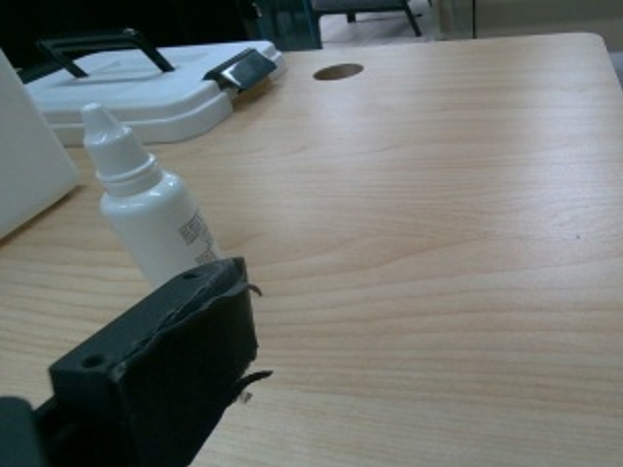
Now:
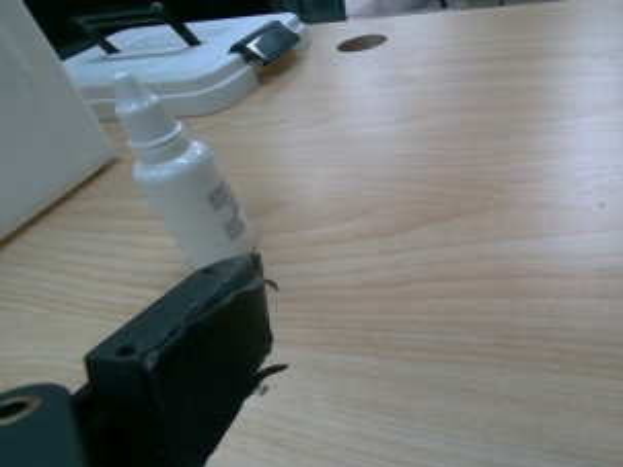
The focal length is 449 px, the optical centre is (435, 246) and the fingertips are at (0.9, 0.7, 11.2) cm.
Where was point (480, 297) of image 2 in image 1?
[460, 331]
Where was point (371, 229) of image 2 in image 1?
[348, 261]
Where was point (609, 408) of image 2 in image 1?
[592, 445]
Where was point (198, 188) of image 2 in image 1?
[170, 221]
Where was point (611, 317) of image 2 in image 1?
[591, 351]
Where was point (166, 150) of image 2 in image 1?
[136, 183]
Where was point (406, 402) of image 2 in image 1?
[386, 443]
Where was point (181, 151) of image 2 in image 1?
[153, 183]
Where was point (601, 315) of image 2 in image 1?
[581, 349]
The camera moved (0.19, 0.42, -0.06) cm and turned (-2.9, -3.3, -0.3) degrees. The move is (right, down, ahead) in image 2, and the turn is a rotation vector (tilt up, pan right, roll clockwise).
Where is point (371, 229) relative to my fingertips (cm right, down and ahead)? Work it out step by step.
Same point in image 1: (348, 261)
Lens distortion: small
Without the rotation = (348, 261) rotated by (2.9, 3.3, 0.3) degrees = (375, 238)
Parallax in y = 238 - 229 = 9 px, too small to triangulate
Estimated depth: about 20.3 cm
Right of the camera = (x - centre x) * depth / focal length = (371 - 435) * 20.3 / 449 = -2.9 cm
Down from the camera = (y - centre y) * depth / focal length = (229 - 246) * 20.3 / 449 = -0.8 cm
Offset = (right, down, depth) - fingertips = (-2.9, -0.8, 20.3) - (0.9, 0.7, 11.2) = (-3.8, -1.5, 9.1) cm
Between the fingers? no
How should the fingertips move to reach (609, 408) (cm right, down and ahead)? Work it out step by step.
Same point in image 1: (592, 445)
Lens distortion: small
Without the rotation = (592, 445) rotated by (2.9, 3.3, 0.3) degrees = (617, 423)
Parallax in y = 423 - 408 = 15 px
Pixels from centre = 423 - 246 = 177 px
Depth = (focal length * move down - pixels from centre * move ahead) / parallax = (449 * 0.42 - 177 * (-0.06)) / 15 = (188.58 - (-10.62)) / 15 = 199.2 / 15 = 13.3 cm
Right of the camera = (x - centre x) * depth / focal length = (609 - 435) * 13.3 / 449 = 5.2 cm
Down from the camera = (y - centre y) * depth / focal length = (408 - 246) * 13.3 / 449 = 4.8 cm
Offset = (right, down, depth) - fingertips = (5.2, 4.8, 13.3) - (0.9, 0.7, 11.2) = (4.3, 4.1, 2.1) cm
Between the fingers? no
